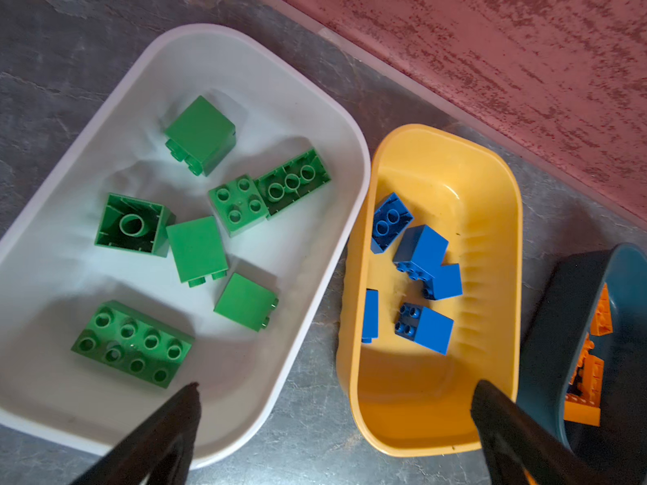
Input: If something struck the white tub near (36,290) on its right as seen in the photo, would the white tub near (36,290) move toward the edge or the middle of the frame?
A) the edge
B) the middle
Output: A)
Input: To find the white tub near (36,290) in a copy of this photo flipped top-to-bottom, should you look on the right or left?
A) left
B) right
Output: A)
